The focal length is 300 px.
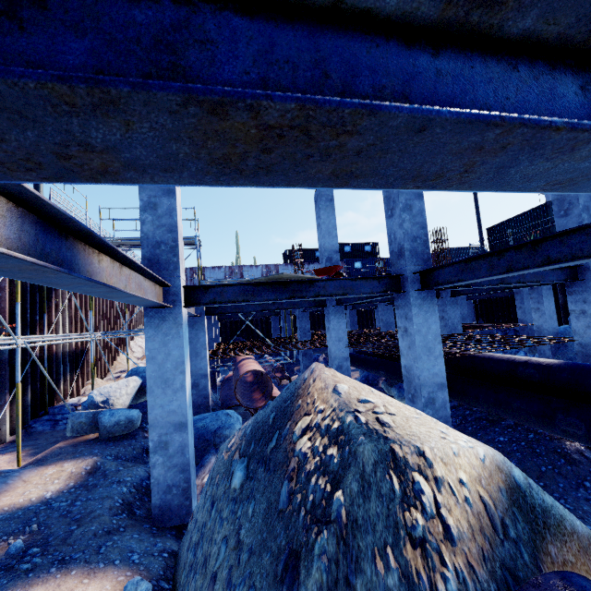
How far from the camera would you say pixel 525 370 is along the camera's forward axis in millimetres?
6215

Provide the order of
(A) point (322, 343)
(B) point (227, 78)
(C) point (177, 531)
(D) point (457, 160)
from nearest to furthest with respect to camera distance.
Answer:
(B) point (227, 78), (D) point (457, 160), (C) point (177, 531), (A) point (322, 343)

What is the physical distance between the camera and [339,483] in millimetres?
1935

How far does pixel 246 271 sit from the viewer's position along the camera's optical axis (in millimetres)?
32469

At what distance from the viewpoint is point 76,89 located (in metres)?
0.46

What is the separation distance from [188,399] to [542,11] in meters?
5.65

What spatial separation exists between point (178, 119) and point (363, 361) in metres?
13.3

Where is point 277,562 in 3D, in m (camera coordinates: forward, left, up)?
(2.04, 0.12, -1.85)

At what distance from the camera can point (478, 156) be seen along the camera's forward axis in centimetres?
77

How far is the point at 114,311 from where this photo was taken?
1791cm

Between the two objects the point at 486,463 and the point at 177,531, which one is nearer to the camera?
the point at 486,463

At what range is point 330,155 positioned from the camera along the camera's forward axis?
704 mm

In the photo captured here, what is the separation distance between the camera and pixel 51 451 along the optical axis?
7.30 meters

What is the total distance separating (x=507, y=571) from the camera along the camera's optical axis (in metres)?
1.75

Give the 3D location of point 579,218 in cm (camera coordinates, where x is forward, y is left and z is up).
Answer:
(735, -706, 192)

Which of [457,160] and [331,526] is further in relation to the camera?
[331,526]

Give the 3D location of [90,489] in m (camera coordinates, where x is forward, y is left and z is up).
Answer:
(5.27, 3.66, -3.46)

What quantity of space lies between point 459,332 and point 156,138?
44.2 ft

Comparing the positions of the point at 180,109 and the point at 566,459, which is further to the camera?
the point at 566,459

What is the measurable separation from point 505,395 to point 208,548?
21.2 ft

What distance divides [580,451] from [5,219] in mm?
9626

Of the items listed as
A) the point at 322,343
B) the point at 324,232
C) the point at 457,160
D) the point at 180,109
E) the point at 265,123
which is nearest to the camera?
the point at 180,109

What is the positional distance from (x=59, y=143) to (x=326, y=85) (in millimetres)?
595
